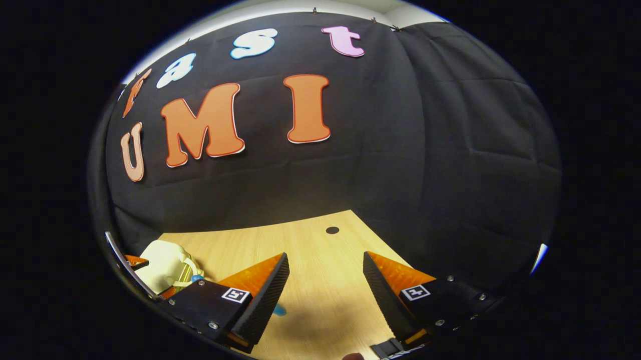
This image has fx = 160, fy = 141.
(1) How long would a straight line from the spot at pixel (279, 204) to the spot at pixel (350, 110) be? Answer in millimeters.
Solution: 525 millimeters
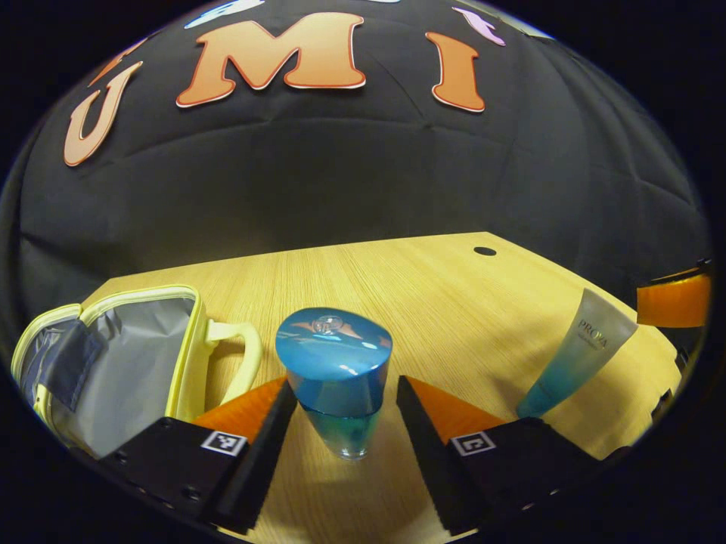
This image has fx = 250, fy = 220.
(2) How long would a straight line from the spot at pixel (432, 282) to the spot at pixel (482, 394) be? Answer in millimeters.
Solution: 226 millimeters
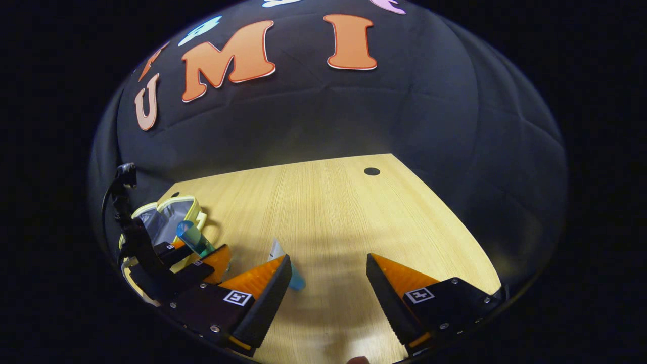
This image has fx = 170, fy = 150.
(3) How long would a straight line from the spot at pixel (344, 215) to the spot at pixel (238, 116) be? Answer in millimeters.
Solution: 492 millimeters
